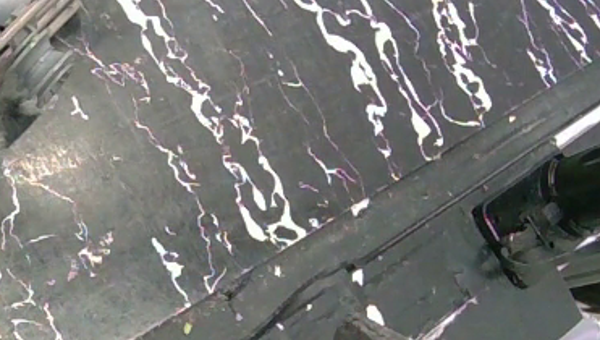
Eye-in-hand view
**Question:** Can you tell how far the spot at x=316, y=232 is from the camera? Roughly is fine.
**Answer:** 47 cm

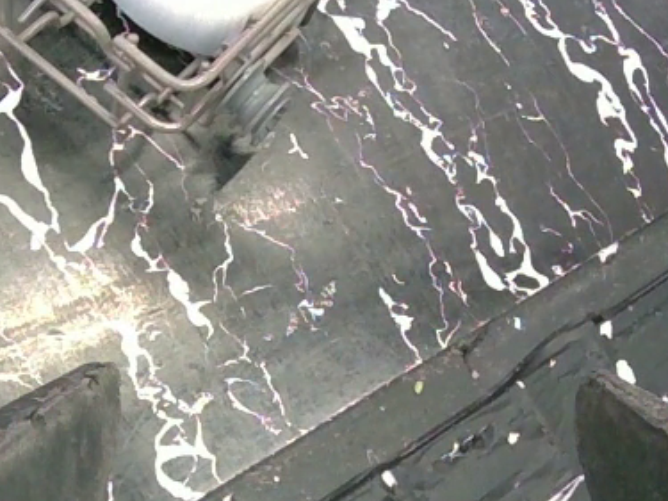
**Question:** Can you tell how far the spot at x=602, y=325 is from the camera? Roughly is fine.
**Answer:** 46 cm

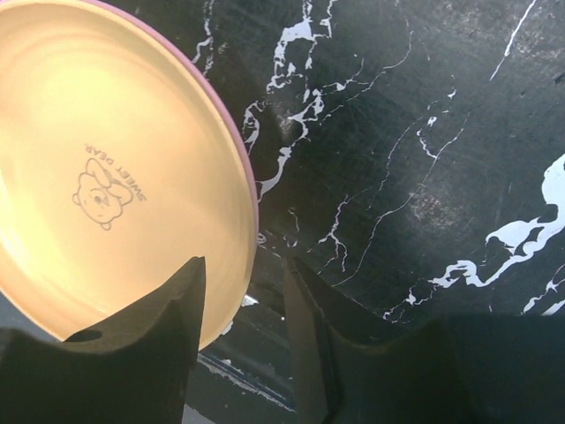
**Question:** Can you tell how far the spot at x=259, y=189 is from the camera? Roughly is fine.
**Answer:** 21 cm

